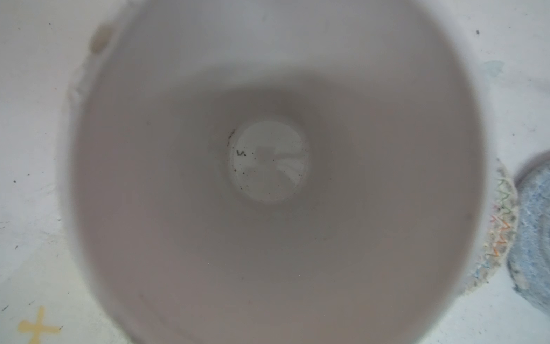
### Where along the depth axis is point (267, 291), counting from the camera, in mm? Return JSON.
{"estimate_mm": 67}

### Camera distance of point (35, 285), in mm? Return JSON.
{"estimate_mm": 145}

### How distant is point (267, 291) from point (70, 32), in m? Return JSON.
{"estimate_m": 0.190}

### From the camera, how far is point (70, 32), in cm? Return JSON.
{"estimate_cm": 14.6}

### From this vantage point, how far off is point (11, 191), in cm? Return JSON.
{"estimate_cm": 14.4}

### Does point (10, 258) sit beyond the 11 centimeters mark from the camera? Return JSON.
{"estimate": true}

